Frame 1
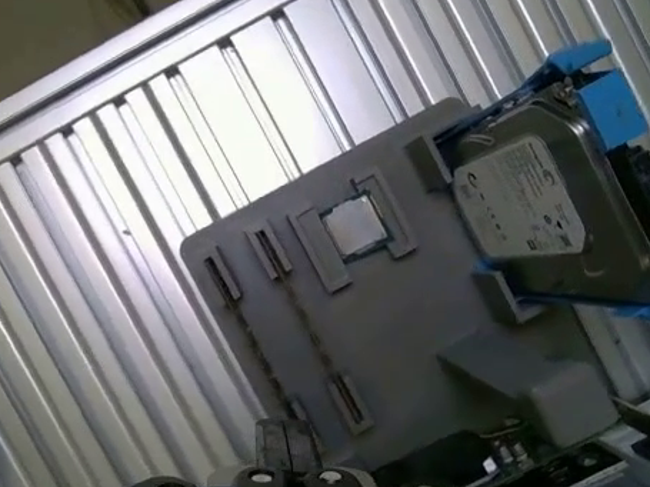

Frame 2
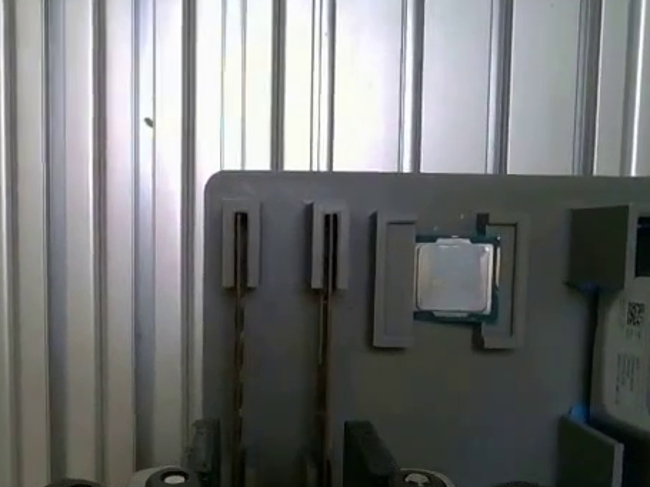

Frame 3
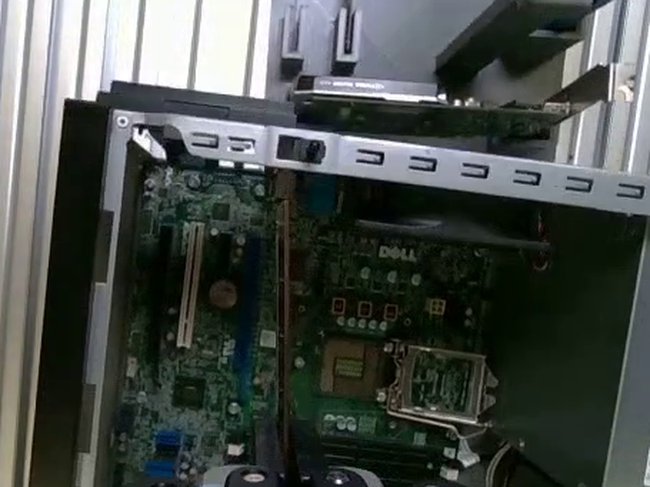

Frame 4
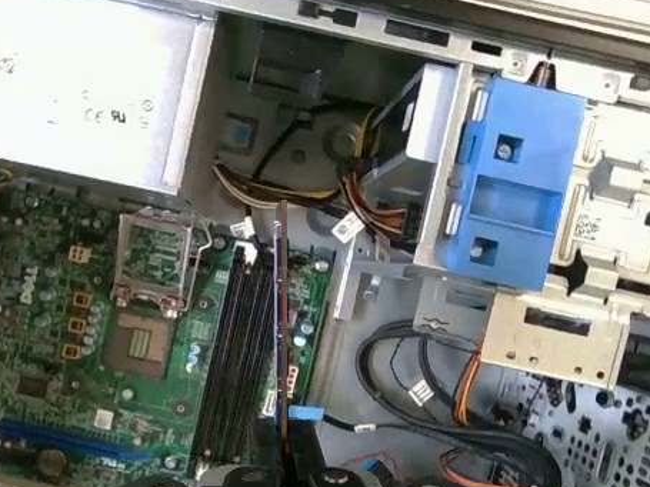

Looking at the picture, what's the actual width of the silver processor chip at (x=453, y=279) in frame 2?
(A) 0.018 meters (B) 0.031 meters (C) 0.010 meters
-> (B)
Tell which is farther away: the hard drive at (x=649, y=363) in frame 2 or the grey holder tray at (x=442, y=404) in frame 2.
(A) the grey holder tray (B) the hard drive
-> (A)
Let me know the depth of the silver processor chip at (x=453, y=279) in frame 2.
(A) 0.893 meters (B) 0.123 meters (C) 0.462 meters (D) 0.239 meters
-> (D)
